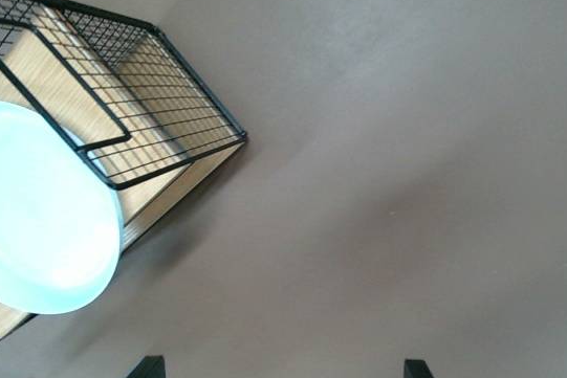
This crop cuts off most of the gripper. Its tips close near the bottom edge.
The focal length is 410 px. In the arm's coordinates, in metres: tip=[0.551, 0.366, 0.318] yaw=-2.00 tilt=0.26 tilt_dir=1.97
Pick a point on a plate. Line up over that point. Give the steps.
Plate: at (50, 223)
Going straight down, the gripper lands at: (352, 188)
Gap right in the picture ≈ -0.254 m
Gap up in the picture ≈ -0.002 m
Picture right, in the arm's axes = (cos(yaw), sin(yaw)) = (cos(-2.00), sin(-2.00)) = (-0.416, -0.909)
Picture up, in the arm's axes = (-sin(yaw), cos(yaw)) = (0.909, -0.416)
Move = gap right × picture right + gap up × picture up = -0.254 × (-0.416, -0.909) + (-0.002) × (0.909, -0.416) = (0.104, 0.232) m
Target = tip + move = (0.551, 0.366) + (0.104, 0.232) = (0.655, 0.598) m
Length of the move = √(0.104² + 0.232²) = 0.254 m
Already lined up (within 0.02 m)? 0.254 ≥ 0.02, so no
